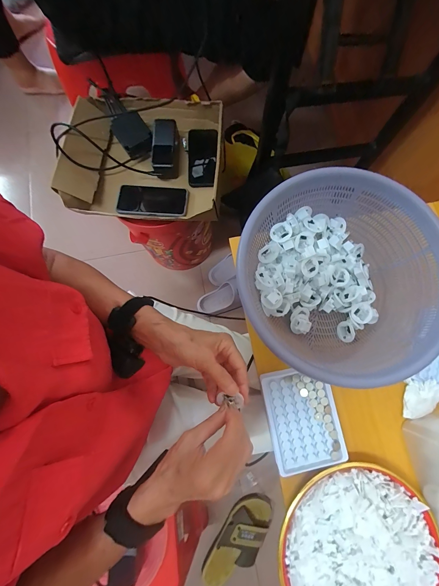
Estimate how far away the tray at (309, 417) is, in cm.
36.5
